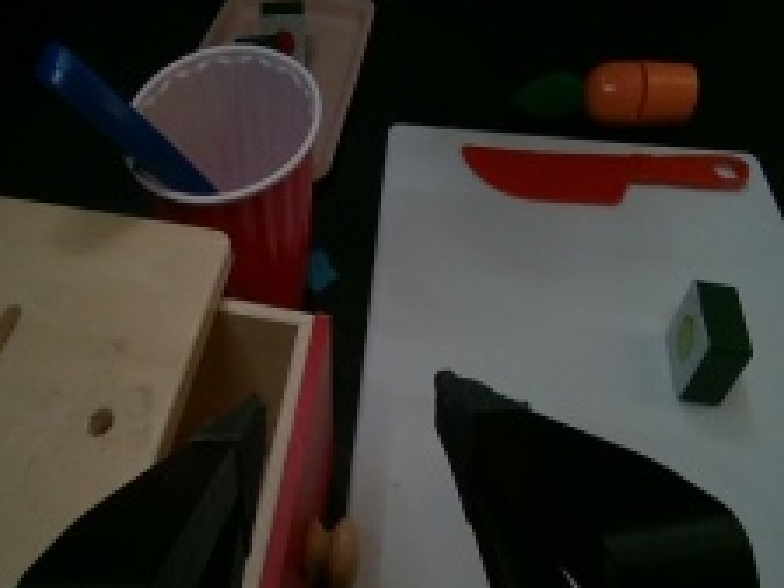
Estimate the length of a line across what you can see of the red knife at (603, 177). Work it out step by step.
Actual span ≈ 17.4 cm
Edges: (476, 174), (742, 182)
Apparent span = √((742 - 476)² + (182 - 174)²) = 266 px
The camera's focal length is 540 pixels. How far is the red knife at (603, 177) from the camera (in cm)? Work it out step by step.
Depth = focal length × actual span / apparent span = 540 × 17.4 / 266 = 35.3 cm
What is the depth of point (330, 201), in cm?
36.1
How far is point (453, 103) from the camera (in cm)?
40.8
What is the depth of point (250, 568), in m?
0.15
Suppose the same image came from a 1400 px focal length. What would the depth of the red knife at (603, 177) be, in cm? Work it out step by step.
Depth = focal length × actual span / apparent span = 1400 × 17.4 / 266 = 91.6 cm
